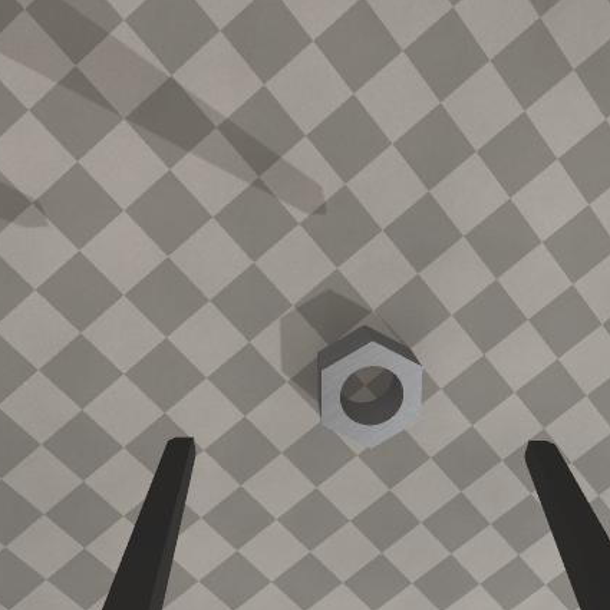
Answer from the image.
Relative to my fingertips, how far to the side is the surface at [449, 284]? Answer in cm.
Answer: Right: 2.7 cm
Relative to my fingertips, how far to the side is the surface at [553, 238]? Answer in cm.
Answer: Right: 5.5 cm
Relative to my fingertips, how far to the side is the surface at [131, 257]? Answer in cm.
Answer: Left: 5.5 cm
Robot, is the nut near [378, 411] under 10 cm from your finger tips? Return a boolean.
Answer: True
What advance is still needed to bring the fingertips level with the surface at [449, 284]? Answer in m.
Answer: 0.055 m
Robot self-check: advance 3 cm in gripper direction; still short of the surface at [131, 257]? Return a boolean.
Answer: True
